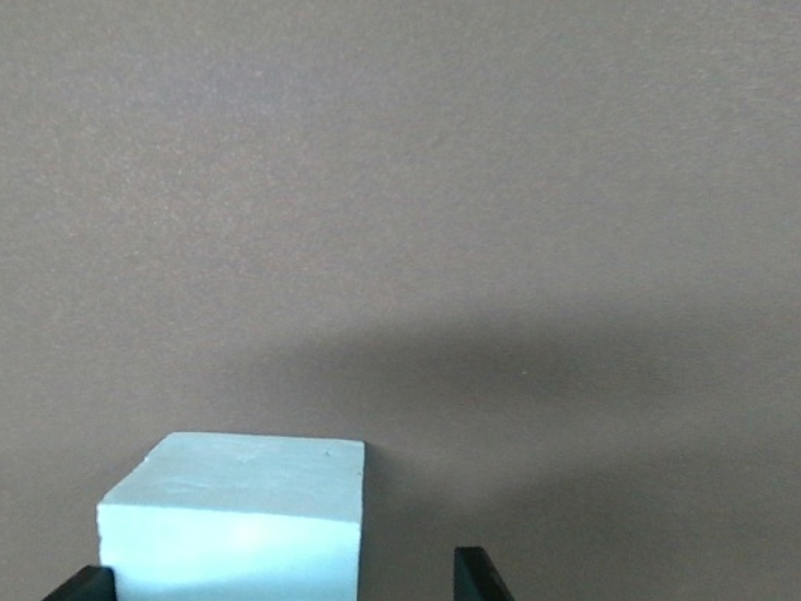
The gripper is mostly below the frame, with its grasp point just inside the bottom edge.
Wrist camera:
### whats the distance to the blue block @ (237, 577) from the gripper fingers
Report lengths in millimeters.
37 mm

